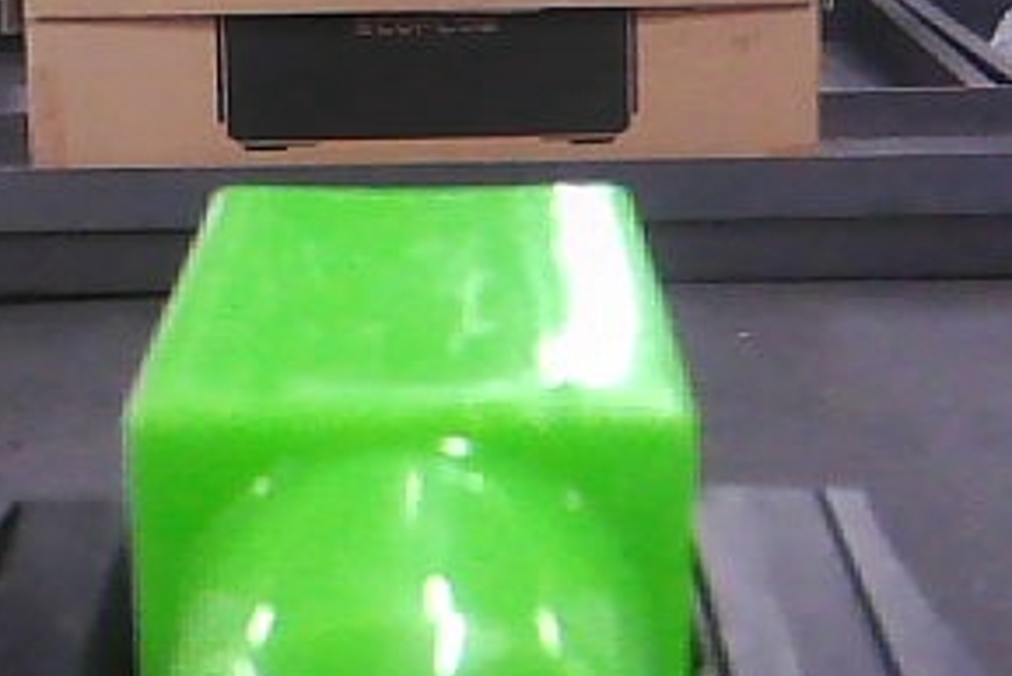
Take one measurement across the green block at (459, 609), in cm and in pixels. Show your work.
Actual size ≈ 2.8 cm
Opposite edges: (136, 607), (686, 612)
Apparent size = √((686 − 136)² + (612 − 607)²) = 550 px
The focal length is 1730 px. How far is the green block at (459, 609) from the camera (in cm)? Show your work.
Distance = focal length × actual size ÷ apparent size = 1730 × 2.8 ÷ 550 = 8.8 cm
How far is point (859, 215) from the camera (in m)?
1.008
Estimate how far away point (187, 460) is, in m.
0.089
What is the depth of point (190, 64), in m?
1.009
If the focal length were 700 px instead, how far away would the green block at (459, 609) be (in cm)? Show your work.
Distance = focal length × actual size ÷ apparent size = 700 × 2.8 ÷ 550 = 3.6 cm
